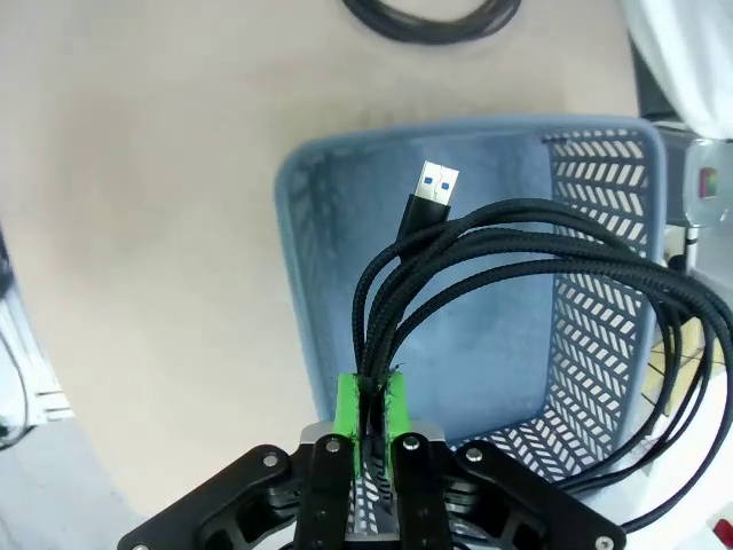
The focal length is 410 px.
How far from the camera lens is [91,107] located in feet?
0.82

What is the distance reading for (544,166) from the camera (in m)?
0.31

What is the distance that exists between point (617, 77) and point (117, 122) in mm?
424

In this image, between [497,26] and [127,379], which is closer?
[497,26]

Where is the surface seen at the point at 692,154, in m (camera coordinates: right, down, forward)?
(0.873, -0.348, 0.830)

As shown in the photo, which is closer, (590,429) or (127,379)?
(590,429)

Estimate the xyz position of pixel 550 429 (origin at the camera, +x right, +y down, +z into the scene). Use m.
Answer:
(0.180, 0.143, 0.363)

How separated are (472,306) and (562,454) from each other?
16.7cm

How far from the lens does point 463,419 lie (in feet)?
1.26

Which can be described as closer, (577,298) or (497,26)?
(497,26)

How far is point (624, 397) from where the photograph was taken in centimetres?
25.7

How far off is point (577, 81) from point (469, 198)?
5.82 inches

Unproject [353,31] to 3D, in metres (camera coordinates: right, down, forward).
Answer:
(-0.010, -0.184, 0.264)

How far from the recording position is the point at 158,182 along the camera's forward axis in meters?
0.28

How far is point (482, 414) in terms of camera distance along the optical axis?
1.260 feet

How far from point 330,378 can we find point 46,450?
1.50 m

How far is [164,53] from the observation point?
0.25m

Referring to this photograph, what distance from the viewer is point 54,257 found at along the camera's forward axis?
0.28m

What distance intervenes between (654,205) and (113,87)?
15.11 inches

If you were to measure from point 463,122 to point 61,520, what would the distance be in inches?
80.66

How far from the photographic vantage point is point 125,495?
1.210 ft
